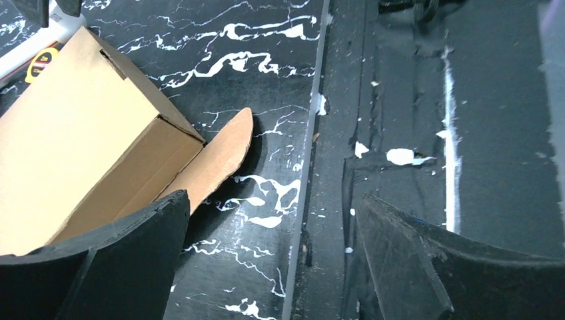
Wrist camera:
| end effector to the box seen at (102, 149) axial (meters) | 0.07 |
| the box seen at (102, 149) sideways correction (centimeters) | 13 left |
